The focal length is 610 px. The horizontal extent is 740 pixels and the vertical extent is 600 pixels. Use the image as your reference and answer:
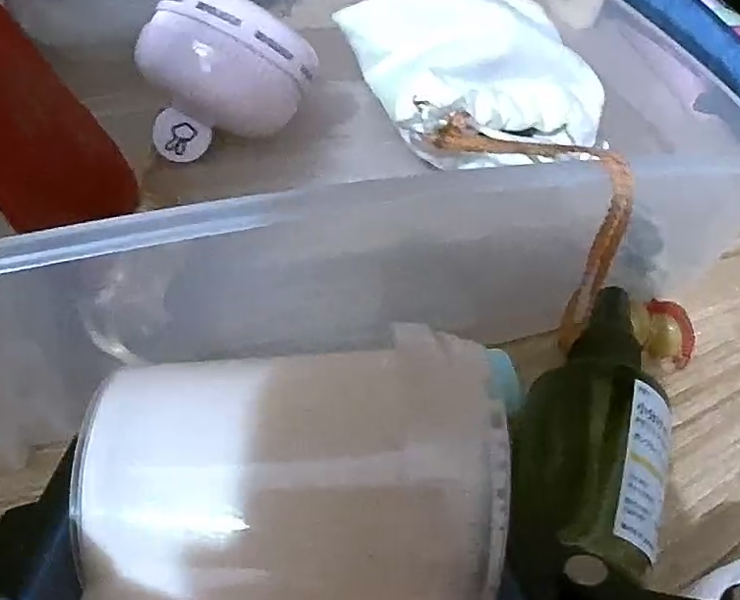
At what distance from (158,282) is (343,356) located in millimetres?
34

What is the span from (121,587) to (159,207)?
0.139 m

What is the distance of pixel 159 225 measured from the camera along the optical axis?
0.293 feet

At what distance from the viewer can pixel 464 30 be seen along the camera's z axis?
21.3cm

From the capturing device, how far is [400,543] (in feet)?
0.257

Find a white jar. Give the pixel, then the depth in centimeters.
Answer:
[282, 496], 8.1 centimeters

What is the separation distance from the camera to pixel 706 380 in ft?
0.648

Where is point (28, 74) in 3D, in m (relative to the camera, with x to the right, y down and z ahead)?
(-0.084, -0.058, 0.127)

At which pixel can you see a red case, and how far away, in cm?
(12, 113), 10.9 cm

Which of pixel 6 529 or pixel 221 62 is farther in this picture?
pixel 221 62

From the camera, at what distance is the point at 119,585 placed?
81mm

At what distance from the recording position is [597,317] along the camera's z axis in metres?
0.167

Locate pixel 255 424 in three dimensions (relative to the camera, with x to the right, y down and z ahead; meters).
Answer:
(-0.017, 0.019, 0.088)

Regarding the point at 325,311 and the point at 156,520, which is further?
the point at 325,311

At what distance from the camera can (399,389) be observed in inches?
3.55

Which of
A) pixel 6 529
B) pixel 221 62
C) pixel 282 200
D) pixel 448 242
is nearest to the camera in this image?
pixel 6 529

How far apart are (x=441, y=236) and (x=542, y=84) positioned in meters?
0.124

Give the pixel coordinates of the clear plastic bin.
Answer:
[272, 260]

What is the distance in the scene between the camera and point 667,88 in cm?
21.7

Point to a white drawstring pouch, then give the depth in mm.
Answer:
[469,74], 208 mm

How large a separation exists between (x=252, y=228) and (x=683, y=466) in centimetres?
15.7

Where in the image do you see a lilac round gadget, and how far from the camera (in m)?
(223, 54), 0.169 m
